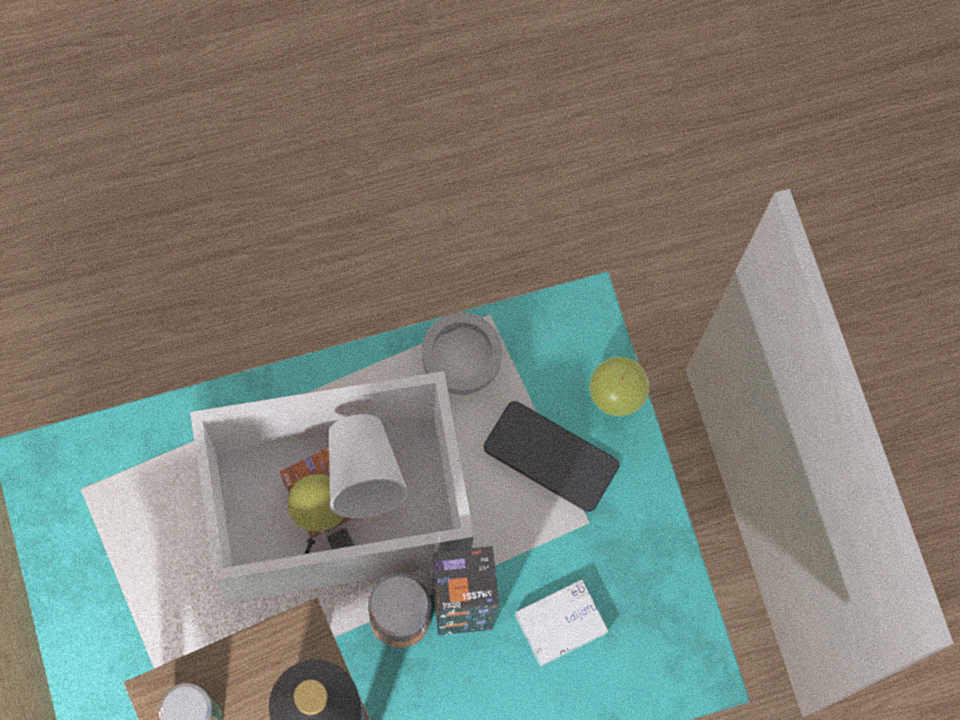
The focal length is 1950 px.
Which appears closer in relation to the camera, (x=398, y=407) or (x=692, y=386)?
(x=398, y=407)

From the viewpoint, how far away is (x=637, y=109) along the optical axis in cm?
335.6

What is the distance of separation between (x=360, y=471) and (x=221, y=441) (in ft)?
0.77

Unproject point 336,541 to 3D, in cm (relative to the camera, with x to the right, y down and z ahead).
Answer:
(-17.5, 22.1, 237.4)

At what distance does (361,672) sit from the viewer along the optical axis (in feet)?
7.75

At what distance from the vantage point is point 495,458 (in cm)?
243.6

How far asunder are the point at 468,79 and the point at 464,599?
1398 millimetres

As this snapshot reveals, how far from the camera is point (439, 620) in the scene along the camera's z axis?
2.25 meters

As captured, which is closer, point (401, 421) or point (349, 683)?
point (349, 683)

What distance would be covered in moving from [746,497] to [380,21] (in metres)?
1.05

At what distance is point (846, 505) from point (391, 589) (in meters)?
0.62

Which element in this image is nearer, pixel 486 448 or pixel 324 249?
pixel 486 448

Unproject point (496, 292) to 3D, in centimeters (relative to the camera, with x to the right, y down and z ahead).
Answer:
(2.8, -11.3, 325.7)

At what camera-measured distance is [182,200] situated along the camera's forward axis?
10.770 feet

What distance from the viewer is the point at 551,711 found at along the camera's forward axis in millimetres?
2357

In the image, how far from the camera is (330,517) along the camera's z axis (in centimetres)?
228.1

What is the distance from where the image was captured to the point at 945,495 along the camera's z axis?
318.7cm
